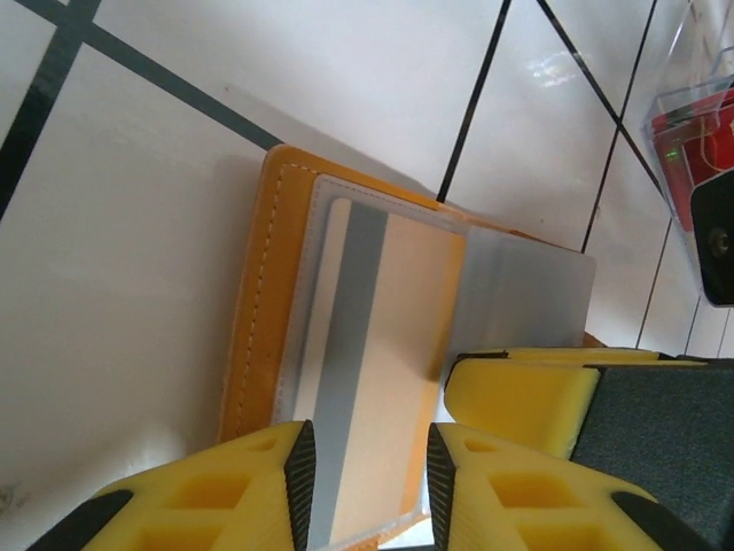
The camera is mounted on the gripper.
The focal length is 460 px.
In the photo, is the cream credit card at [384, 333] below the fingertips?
No.
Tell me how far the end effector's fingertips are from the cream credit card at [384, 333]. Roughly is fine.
Measured at the fingertips, my distance to the cream credit card at [384, 333] is 3 centimetres.
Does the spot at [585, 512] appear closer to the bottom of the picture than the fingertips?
Yes.
